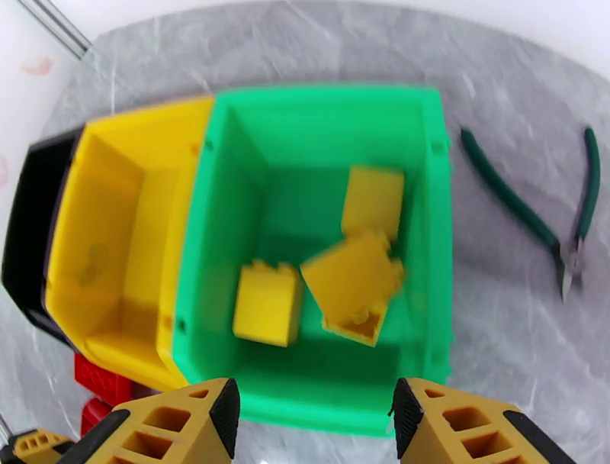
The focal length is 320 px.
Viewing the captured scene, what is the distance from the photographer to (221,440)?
6.5 cm

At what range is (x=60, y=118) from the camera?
1.077 ft

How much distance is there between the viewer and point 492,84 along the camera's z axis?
0.21 metres

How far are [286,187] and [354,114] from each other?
8.0 cm

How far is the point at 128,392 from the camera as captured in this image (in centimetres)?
20.2

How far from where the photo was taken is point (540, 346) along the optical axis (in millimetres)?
166

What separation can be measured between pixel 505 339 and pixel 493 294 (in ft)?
0.10

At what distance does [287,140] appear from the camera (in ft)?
0.62

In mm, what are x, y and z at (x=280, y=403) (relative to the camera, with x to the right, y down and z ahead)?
(-17, 87, 149)

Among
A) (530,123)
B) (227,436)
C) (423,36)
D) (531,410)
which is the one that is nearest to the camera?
(227,436)

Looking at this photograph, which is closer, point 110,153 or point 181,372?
point 181,372

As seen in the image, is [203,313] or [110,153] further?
[110,153]

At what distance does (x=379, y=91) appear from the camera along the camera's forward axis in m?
0.14

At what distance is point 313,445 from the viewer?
182mm

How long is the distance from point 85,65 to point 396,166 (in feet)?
1.63

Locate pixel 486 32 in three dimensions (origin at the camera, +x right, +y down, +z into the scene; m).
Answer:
(0.170, -0.197, 0.227)

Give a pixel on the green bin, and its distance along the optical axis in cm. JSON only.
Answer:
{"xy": [321, 95], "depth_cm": 15.0}

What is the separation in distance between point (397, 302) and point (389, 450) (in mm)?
103
